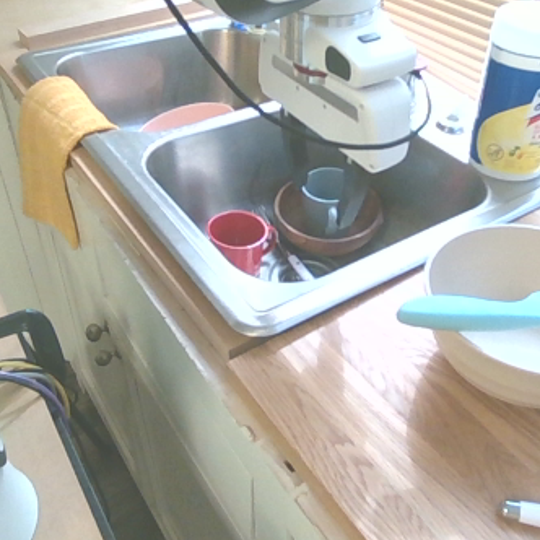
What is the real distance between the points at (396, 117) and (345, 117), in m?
0.049
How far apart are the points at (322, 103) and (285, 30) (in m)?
0.075
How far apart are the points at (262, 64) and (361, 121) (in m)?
0.168
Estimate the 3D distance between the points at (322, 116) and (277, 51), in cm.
8.9
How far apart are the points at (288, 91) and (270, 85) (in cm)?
3.5
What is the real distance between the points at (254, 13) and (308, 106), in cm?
16.1
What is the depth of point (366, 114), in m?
0.524
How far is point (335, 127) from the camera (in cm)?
58.2
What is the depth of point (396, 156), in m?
0.554
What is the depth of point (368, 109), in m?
0.521
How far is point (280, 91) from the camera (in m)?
0.650
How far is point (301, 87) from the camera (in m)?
0.612
